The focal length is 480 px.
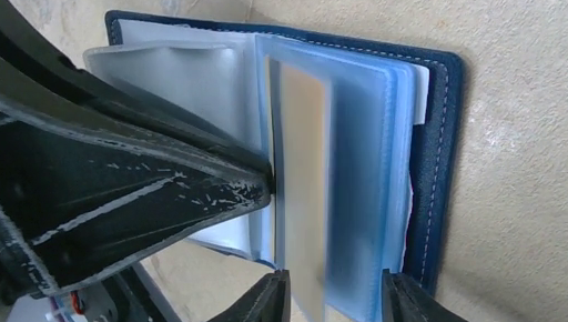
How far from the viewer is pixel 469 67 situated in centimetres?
12.7

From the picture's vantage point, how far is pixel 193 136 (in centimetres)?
17.7

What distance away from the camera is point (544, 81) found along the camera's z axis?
4.46 inches

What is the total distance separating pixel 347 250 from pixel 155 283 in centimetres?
20.0

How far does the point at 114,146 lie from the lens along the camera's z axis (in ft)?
0.521

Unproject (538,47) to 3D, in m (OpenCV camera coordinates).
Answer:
(0.063, -0.028, 0.112)

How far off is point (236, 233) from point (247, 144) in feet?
0.134

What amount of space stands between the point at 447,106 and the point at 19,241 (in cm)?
13.7

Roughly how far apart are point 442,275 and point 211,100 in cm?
11.0

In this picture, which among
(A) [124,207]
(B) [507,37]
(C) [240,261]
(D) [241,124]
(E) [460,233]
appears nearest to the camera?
(B) [507,37]

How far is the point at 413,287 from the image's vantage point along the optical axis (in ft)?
0.388

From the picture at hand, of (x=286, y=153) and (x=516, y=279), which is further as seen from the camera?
(x=286, y=153)

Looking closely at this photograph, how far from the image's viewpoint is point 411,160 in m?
0.142

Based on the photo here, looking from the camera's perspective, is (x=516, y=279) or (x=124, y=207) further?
(x=124, y=207)

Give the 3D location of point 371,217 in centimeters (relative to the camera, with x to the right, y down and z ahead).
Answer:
(2.9, 1.8, 15.6)

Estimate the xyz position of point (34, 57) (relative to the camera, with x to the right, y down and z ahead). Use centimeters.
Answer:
(-7.9, -3.3, 16.4)

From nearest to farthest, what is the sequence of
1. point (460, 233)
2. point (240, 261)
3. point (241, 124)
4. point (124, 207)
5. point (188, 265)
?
point (460, 233) → point (124, 207) → point (241, 124) → point (240, 261) → point (188, 265)

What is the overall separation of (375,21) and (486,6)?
0.036 m

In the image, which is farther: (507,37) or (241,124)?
(241,124)

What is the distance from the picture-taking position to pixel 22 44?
0.533ft

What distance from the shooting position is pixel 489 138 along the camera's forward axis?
128mm

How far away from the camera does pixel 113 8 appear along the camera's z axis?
27.1cm

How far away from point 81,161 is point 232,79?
61 millimetres
